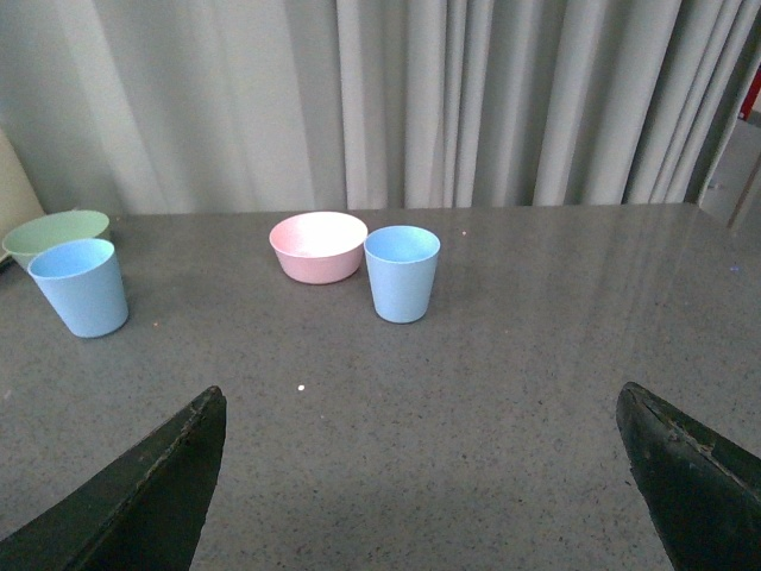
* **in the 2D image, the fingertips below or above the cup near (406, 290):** below
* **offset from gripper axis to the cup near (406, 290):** 2 centimetres right; 17 centimetres down
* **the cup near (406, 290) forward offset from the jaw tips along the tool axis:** 33 centimetres
